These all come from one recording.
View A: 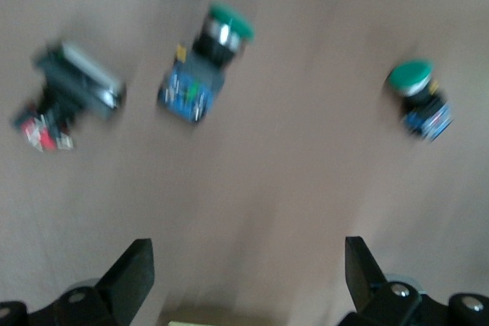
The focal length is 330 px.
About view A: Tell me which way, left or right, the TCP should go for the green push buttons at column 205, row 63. left
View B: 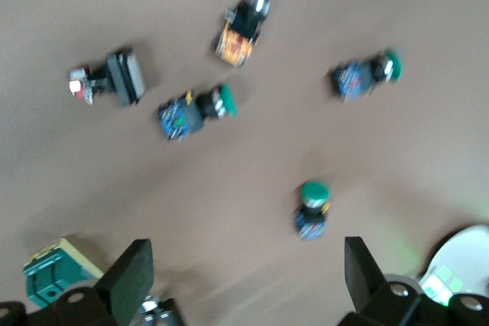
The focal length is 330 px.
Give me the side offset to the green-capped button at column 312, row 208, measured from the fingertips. right 2.7 in
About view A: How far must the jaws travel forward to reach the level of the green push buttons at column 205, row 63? about 2.7 in
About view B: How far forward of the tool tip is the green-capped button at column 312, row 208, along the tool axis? about 10.5 in
